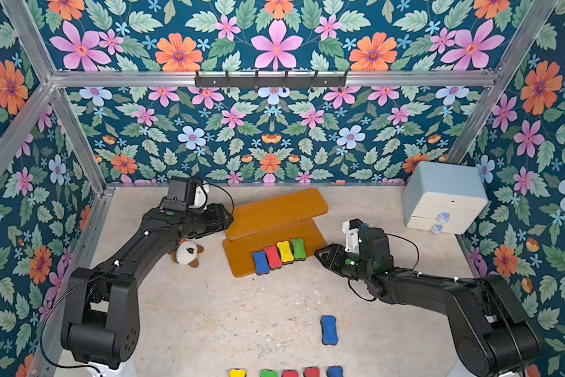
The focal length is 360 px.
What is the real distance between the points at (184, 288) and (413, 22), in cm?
89.0
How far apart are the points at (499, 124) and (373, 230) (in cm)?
52.8
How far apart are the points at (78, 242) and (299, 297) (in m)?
0.717
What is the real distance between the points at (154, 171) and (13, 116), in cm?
45.9
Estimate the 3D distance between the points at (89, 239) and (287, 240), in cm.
62.9
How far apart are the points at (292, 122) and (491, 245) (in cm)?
67.5
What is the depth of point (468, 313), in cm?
49.9
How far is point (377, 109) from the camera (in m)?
1.051
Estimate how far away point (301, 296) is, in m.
0.971
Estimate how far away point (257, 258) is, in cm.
101.1
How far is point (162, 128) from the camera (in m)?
1.093
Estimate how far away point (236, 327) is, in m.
0.916
